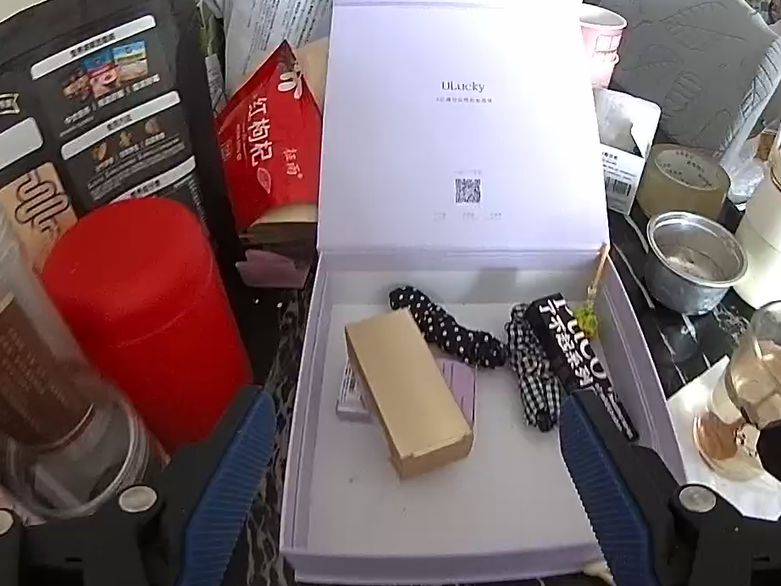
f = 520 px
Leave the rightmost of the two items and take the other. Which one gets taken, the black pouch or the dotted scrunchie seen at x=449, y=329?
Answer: the black pouch
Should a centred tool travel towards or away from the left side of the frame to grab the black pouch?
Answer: towards
